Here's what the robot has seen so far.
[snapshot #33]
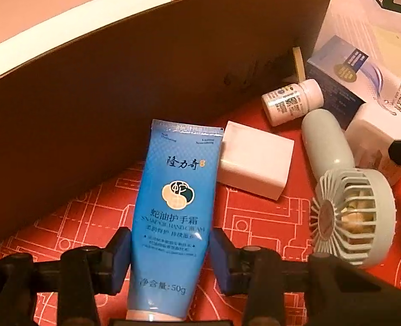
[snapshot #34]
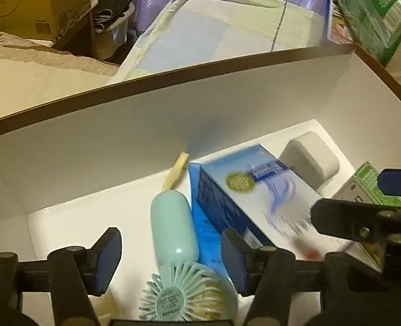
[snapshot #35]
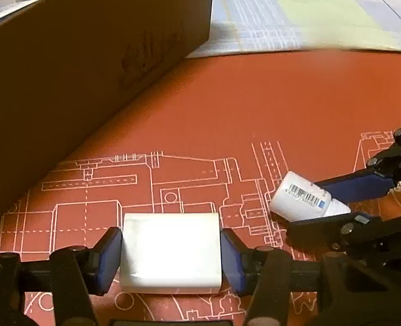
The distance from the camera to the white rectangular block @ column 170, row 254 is 5.8 inches.
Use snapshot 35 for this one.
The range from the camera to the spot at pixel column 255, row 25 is 12.9 inches.
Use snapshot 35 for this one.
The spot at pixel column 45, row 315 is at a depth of 6.2 inches.
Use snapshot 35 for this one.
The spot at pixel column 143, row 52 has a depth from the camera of 9.2 inches.
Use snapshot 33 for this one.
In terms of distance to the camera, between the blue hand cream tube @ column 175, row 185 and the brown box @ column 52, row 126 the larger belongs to the blue hand cream tube.
